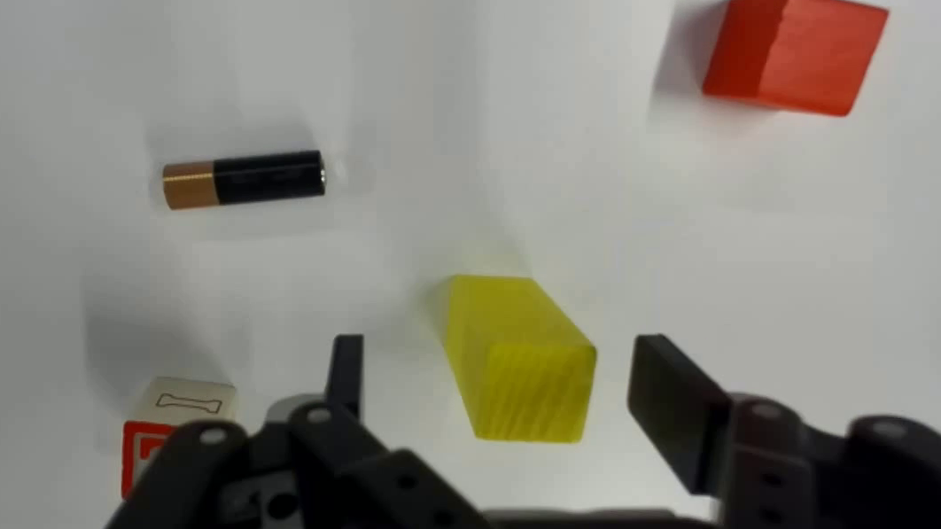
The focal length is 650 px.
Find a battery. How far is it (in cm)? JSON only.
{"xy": [244, 180], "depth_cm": 18.7}
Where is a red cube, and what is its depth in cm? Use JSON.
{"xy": [811, 54], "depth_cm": 17.0}
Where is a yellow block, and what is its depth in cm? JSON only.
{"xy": [532, 382], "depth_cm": 15.8}
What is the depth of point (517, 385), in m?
0.16
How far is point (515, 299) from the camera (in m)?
0.19
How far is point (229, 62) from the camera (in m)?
0.19
